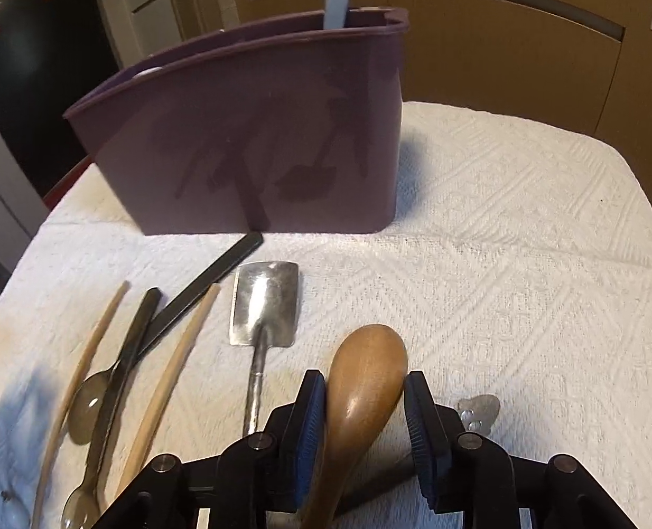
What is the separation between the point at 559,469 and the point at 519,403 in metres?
0.059

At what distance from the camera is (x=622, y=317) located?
0.383 feet

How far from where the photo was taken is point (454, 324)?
0.439 ft

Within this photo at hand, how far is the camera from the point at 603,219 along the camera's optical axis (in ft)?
0.514

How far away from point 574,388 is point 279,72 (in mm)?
178

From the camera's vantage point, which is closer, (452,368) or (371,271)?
(452,368)

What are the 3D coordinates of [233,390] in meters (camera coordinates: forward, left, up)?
(0.131, 0.042, -0.054)

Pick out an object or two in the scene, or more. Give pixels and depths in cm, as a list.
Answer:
- purple caddy [266, 147]: 13.8 cm
- wooden spoon [366, 385]: 11.1 cm

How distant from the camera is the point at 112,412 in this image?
12.6 cm

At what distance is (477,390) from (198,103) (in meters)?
0.168

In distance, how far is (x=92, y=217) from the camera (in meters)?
0.242

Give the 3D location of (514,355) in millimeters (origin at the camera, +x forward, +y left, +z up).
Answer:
(120, -81, -38)

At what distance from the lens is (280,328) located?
143mm

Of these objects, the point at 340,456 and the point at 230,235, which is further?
the point at 230,235

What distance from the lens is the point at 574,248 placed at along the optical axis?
147 mm

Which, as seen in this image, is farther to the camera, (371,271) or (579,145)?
(579,145)

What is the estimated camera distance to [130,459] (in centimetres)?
11.2

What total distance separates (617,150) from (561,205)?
1.476ft
